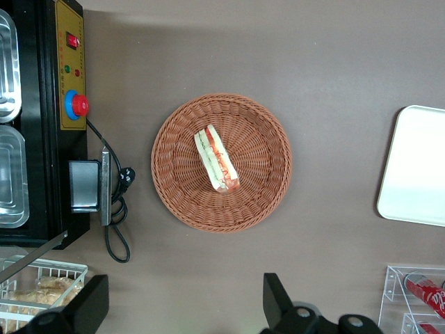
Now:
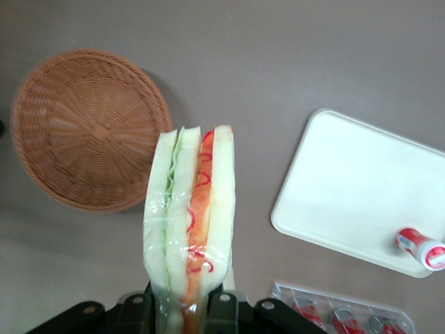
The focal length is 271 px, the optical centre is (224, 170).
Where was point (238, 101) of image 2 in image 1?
[333, 112]
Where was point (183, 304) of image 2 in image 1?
out of view
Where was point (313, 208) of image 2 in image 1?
[411, 192]
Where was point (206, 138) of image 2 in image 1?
moved
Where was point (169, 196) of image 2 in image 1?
out of view
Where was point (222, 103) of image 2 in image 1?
[319, 116]
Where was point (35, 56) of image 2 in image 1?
[154, 108]
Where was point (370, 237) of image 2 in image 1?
out of view
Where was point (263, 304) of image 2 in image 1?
on the gripper
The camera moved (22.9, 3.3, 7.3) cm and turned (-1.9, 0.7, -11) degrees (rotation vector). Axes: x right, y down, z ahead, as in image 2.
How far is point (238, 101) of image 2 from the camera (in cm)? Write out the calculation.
Same point in image 1: (333, 112)
Lens distortion: small
Without the rotation = (333, 112) rotated by (1.9, -0.7, 11) degrees = (340, 125)
Disparity in x = 340 - 238 = 102 px
Pixels from centre = 340 - 224 = 116 px
Depth = (focal length * move right - pixels from centre * move ahead) / disparity = (271 * 22.9 - 116 * 7.3) / 102 = (6205.9 - 846.8) / 102 = 5359.1 / 102 = 52.5 cm
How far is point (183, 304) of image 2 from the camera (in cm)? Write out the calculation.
Same point in image 1: out of view, so can't triangulate
Depth by eye: about 11.0 cm
